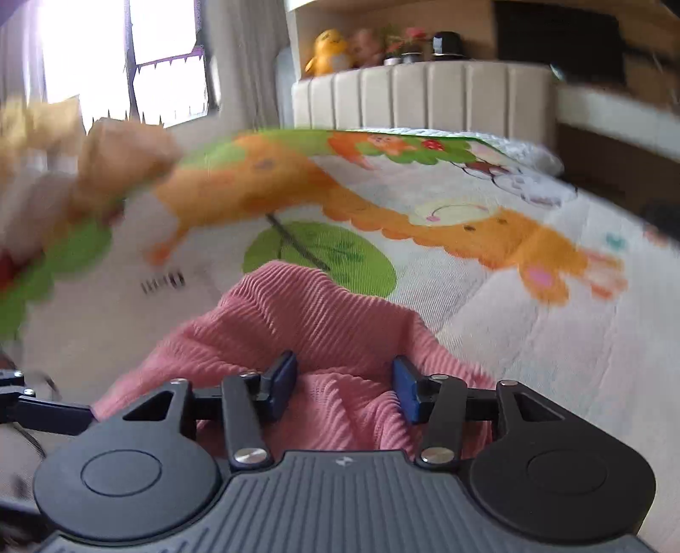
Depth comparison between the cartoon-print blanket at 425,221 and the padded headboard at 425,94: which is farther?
Looks like the padded headboard.
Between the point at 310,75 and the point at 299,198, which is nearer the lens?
I'd say the point at 299,198.
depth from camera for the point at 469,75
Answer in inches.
Around 38.9 in.
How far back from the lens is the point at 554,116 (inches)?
I'd say 35.2 in.
